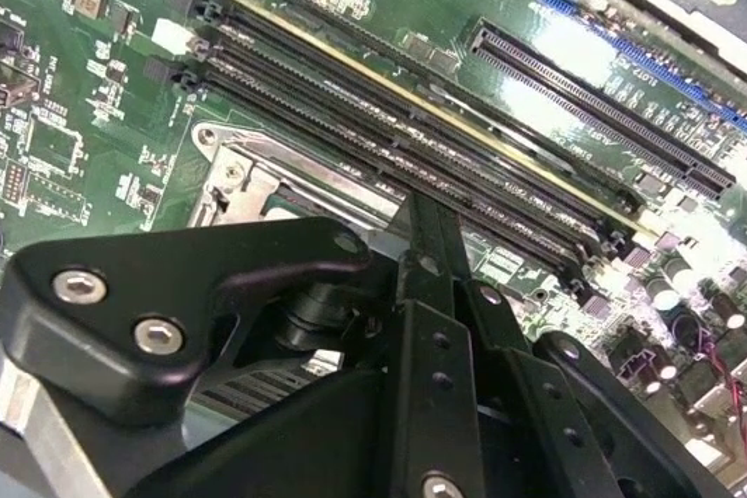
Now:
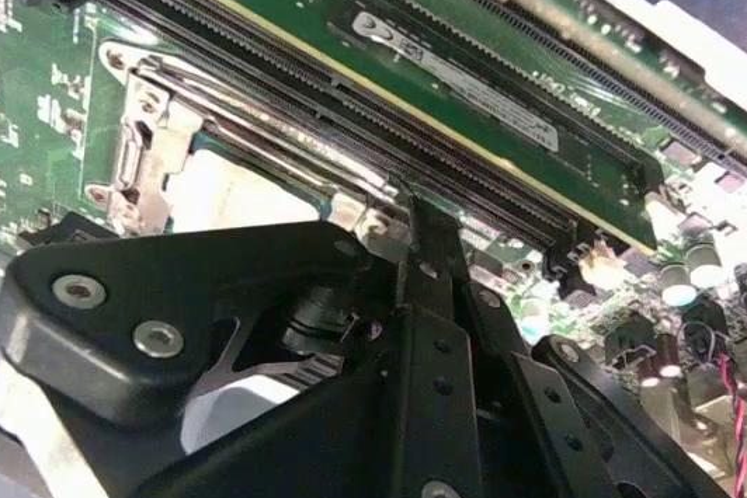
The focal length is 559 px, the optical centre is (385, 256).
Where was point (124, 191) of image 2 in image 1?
hidden
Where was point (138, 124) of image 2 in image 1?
[216, 191]
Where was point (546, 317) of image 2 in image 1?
hidden
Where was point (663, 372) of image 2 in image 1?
[662, 374]
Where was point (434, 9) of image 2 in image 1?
[471, 87]
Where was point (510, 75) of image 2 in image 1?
[530, 132]
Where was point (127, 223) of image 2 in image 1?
hidden
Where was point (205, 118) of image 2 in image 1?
[281, 182]
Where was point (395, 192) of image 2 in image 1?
hidden
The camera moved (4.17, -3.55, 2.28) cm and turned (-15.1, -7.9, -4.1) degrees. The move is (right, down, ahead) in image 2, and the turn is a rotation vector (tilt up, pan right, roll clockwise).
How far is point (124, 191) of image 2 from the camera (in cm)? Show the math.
In image 1: hidden, so can't triangulate
Depth by eye ≈ 17.4 cm
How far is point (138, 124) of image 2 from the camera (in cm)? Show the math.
In image 1: (216, 191)
Lens distortion: small
Corrected for the turn = (216, 191) rotated by (15.1, 7.9, 4.1) degrees = (299, 28)
Disparity in x = 299 - 138 = 161 px
Pixels from centre = 299 - 385 = -86 px
Depth = (focal length * move right - pixels from centre * move ahead) / disparity = (559 * 4.17 - (-86) * 2.28) / 161 = (2331.03 - (-196.08)) / 161 = 2527.11 / 161 = 15.7 cm
